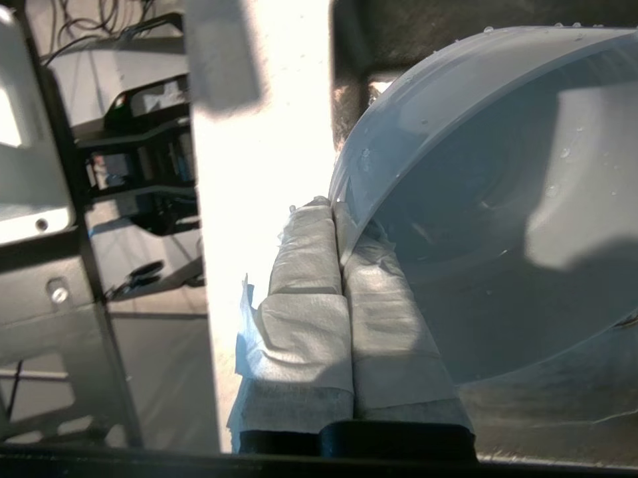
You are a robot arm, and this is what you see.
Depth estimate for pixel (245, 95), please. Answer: Judging by eye, pixel (245, 95) is 28.7 cm from the camera.
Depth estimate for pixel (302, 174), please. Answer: Judging by eye, pixel (302, 174) is 29.3 cm from the camera.
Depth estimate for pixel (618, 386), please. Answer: Judging by eye, pixel (618, 386) is 52.0 cm from the camera.
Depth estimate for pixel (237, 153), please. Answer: Judging by eye, pixel (237, 153) is 29.5 cm from the camera.
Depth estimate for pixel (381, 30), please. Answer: Judging by eye, pixel (381, 30) is 36.0 cm from the camera.
